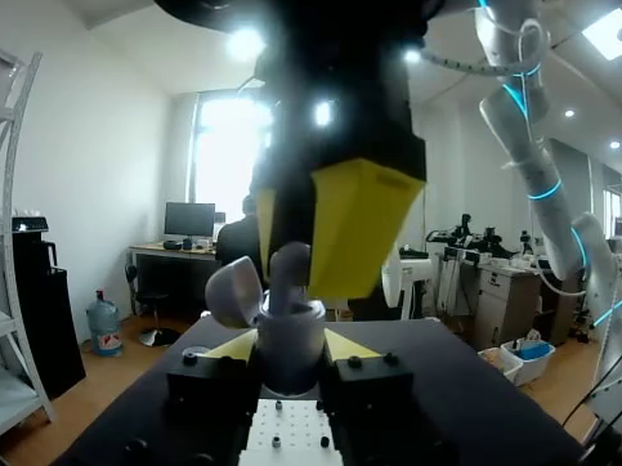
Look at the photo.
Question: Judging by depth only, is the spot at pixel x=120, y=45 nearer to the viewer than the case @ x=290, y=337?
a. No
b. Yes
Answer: a. No

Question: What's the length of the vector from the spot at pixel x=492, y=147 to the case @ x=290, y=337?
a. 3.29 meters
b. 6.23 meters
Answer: a. 3.29 meters

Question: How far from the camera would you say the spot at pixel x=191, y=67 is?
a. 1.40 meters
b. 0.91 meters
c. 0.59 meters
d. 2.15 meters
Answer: d. 2.15 meters

